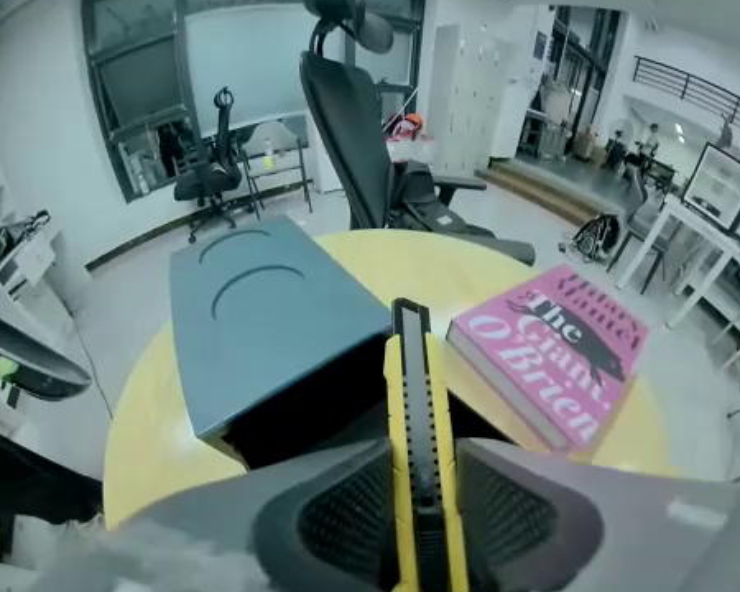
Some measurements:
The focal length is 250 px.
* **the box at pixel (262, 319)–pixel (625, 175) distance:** 7203 mm
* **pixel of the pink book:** (553, 351)
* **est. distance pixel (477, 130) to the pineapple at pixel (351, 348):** can't see any pineapple
